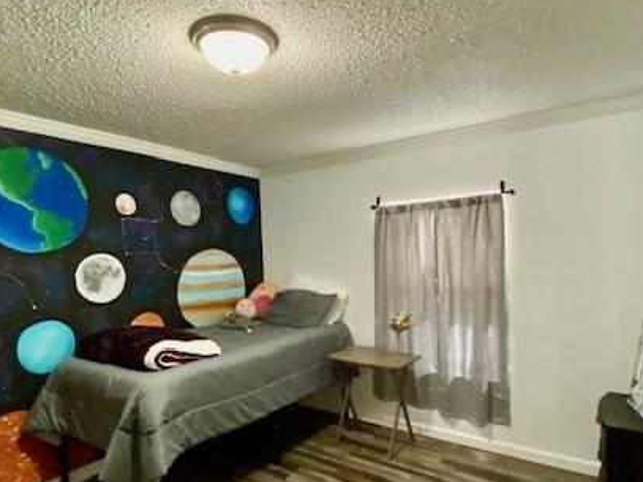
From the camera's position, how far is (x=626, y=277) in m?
2.39

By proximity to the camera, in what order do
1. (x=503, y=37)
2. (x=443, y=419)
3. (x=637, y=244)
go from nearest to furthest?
(x=503, y=37) < (x=637, y=244) < (x=443, y=419)

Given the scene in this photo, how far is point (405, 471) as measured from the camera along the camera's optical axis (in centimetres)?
254

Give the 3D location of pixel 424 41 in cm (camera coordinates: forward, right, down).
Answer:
(179, 43, -80)

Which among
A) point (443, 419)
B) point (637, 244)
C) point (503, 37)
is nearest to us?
point (503, 37)

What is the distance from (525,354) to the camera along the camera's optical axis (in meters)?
2.69

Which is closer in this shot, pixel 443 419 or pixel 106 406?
pixel 106 406

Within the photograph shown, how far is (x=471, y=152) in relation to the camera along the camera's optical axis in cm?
296

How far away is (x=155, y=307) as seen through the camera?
10.2ft

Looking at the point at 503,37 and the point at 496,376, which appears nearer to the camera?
the point at 503,37

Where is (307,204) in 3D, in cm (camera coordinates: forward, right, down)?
(375, -12, -30)

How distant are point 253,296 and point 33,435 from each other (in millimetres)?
1775

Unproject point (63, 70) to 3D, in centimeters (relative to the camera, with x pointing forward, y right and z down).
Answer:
(195, -115, -74)

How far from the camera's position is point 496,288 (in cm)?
278

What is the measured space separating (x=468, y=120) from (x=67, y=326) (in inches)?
115

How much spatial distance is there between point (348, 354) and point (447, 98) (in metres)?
1.84

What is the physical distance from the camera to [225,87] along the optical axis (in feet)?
7.22

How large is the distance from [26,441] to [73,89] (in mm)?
2019

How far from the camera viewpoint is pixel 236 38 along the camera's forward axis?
1620mm

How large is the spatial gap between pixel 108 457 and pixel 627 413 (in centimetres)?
254

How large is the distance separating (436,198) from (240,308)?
5.91 feet

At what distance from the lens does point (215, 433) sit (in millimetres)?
2147

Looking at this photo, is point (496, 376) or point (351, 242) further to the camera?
point (351, 242)
